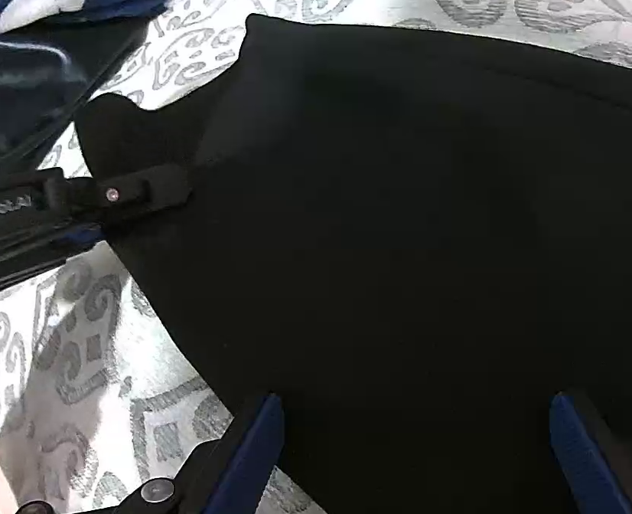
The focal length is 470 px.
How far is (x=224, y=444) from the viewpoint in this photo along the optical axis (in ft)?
0.309

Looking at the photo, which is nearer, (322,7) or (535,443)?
(535,443)

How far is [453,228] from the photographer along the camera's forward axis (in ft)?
0.427

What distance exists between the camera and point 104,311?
187mm

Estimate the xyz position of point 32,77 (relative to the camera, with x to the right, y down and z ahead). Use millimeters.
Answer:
(-237, -139, 313)

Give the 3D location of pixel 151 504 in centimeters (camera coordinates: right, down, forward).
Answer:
(-3.1, 4.3, 7.3)

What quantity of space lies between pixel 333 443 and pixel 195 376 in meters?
0.054

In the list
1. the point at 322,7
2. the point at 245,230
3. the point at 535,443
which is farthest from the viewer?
the point at 322,7

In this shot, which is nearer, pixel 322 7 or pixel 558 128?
pixel 558 128

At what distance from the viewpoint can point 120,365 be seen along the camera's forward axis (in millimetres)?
168

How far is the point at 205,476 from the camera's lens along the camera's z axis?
0.083m

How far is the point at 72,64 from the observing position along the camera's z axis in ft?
1.074

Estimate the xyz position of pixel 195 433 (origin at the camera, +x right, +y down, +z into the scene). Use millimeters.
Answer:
(-40, 54, 139)

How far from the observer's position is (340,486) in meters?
0.112

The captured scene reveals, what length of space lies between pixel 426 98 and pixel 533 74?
38 mm

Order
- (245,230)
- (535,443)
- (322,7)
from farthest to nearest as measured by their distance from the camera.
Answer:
1. (322,7)
2. (245,230)
3. (535,443)

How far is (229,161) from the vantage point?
0.186 metres

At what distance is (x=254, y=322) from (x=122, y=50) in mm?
320

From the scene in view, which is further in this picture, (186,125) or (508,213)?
(186,125)

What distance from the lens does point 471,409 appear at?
107 millimetres

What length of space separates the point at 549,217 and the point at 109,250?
0.181 m

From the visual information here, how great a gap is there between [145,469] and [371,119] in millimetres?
144
